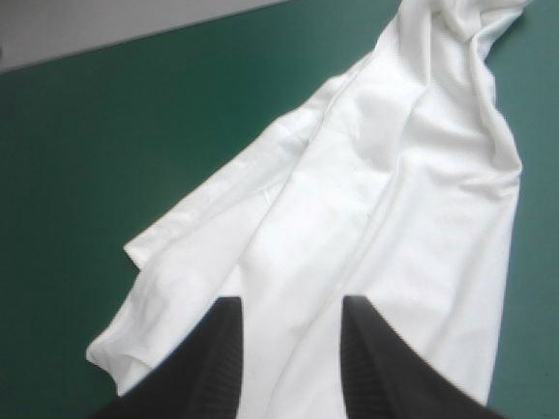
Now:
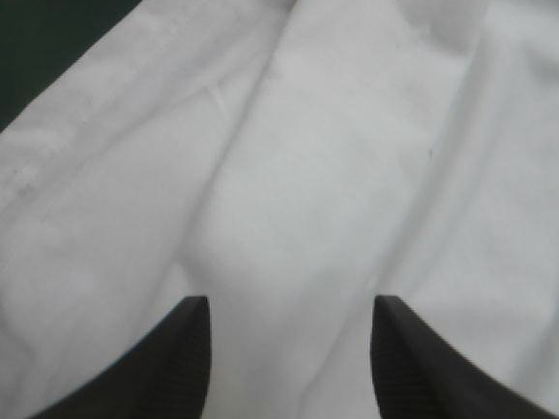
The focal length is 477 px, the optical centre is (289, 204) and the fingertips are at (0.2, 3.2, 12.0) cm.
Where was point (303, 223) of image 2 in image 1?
[299, 247]
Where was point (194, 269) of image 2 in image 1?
[245, 267]
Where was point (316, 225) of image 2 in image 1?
[306, 248]
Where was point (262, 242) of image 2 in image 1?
[278, 255]
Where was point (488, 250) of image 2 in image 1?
[408, 270]
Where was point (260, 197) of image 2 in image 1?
[279, 234]
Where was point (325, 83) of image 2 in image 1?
[316, 184]
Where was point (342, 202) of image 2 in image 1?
[320, 238]
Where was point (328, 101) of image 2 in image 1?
[317, 193]
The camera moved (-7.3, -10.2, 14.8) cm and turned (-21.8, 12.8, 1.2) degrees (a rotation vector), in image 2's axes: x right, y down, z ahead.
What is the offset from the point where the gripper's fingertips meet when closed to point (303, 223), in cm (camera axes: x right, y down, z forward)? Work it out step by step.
Same point in image 1: (299, 247)
Lens distortion: small
Corrected for the turn = (299, 247) rotated by (21.8, -12.8, -1.2) degrees = (187, 60)
Shift in y = 60 − 223 = -163 px
Pixels from centre = 60 − 204 = -144 px
Depth = (focal length × move down − pixels from centre × move ahead) / shift = (477 × (-10.2) − (-144) × 14.8) / (-163) = (-4865.4 − (-2131.2)) / (-163) = -2734.2 / (-163) = 16.8 cm
Right of the camera = (x − centre x) × depth / focal length = (303 − 289) × 16.8 / 477 = 0.5 cm
Down from the camera = (y − centre y) × depth / focal length = (223 − 204) × 16.8 / 477 = 0.7 cm
From the fingertips = (right, down, depth) − fingertips = (0.5, 0.7, 16.8) − (0.2, 3.2, 12.0) = (0.3, -2.5, 4.8) cm
If I closed now, would that point be between the fingertips? no
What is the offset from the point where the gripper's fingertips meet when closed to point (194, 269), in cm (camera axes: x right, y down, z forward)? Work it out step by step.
Same point in image 1: (245, 267)
Lens distortion: small
Corrected for the turn = (245, 267) rotated by (21.8, -12.8, -1.2) degrees = (129, 83)
Shift in y = 83 − 269 = -186 px
Pixels from centre = 83 − 204 = -121 px
Depth = (focal length × move down − pixels from centre × move ahead) / shift = (477 × (-10.2) − (-121) × 14.8) / (-186) = (-4865.4 − (-1790.8)) / (-186) = -3074.6 / (-186) = 16.5 cm
Right of the camera = (x − centre x) × depth / focal length = (194 − 289) × 16.5 / 477 = -3.3 cm
Down from the camera = (y − centre y) × depth / focal length = (269 − 204) × 16.5 / 477 = 2.2 cm
From the fingertips = (right, down, depth) − fingertips = (-3.3, 2.2, 16.5) − (0.2, 3.2, 12.0) = (-3.5, -1.0, 4.5) cm
If I closed now, would that point be between the fingertips? no
